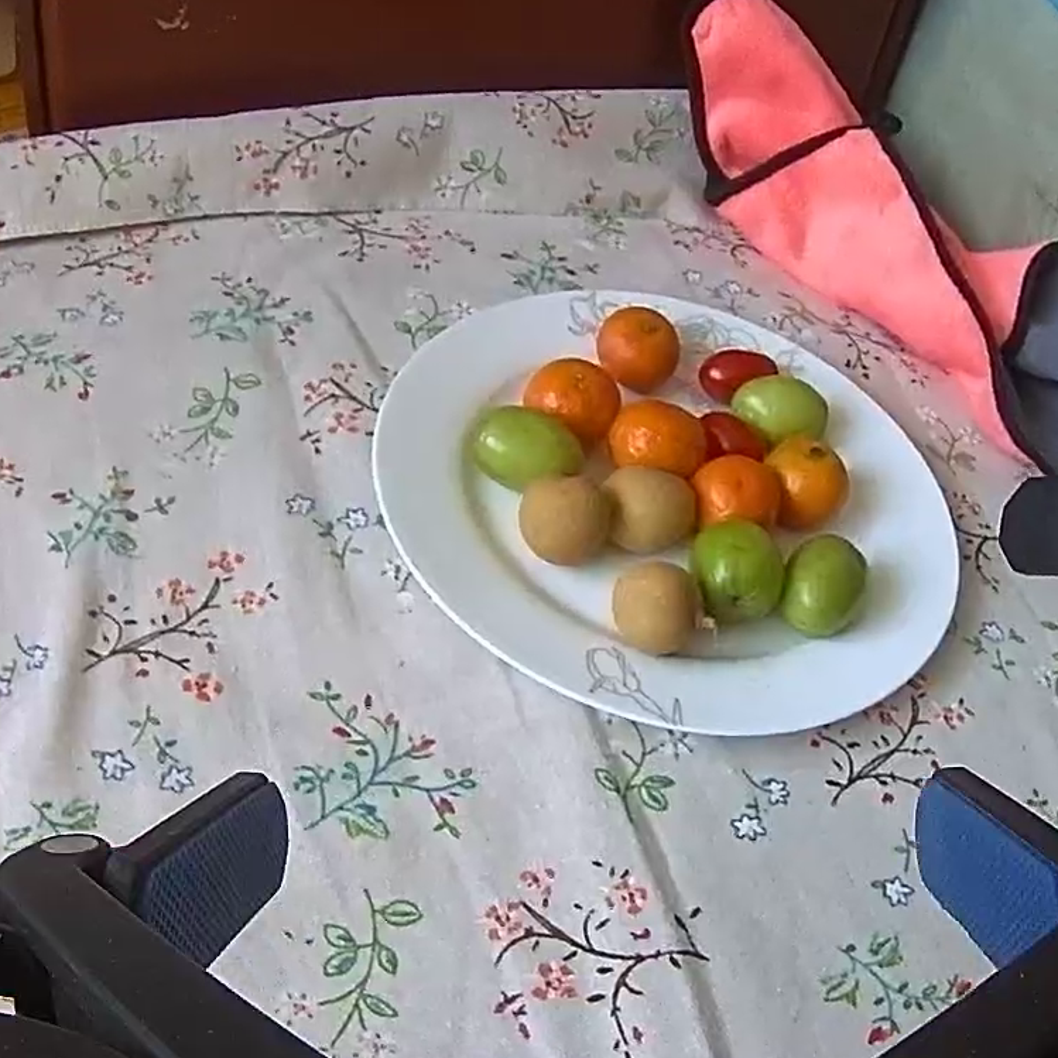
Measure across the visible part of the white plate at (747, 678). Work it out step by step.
Physical size ≈ 21.0 cm
Opposite edges: (387, 392), (944, 633)
Size in the image = √((944 − 387)² + (633 − 392)²) = 607 px
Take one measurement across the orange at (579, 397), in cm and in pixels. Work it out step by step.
Physical size ≈ 3.2 cm
Opposite edges: (537, 370), (614, 420)
Size in the image = √((614 − 537)² + (420 − 370)²) = 92 px
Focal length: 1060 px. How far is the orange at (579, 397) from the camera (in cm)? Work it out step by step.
Depth = focal length × physical size ÷ size in the image = 1060 × 3.2 ÷ 92 = 36.9 cm
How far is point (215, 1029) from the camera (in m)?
0.07
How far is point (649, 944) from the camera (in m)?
0.26
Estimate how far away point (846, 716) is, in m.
0.31
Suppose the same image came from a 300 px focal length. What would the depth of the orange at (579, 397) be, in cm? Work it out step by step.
Depth = focal length × physical size ÷ size in the image = 300 × 3.2 ÷ 92 = 10.4 cm
